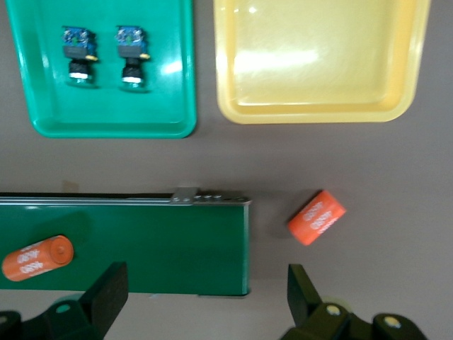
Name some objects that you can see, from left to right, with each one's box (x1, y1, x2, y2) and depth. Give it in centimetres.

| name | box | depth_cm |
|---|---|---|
| orange cylinder | [2, 235, 74, 281] | 38.8 |
| green plastic tray | [6, 0, 196, 138] | 42.7 |
| blue electronic component | [62, 26, 98, 61] | 37.3 |
| blue electronic component | [115, 26, 150, 60] | 36.8 |
| yellow plastic tray | [214, 0, 430, 124] | 38.7 |
| orange cylinder | [288, 191, 346, 246] | 41.0 |

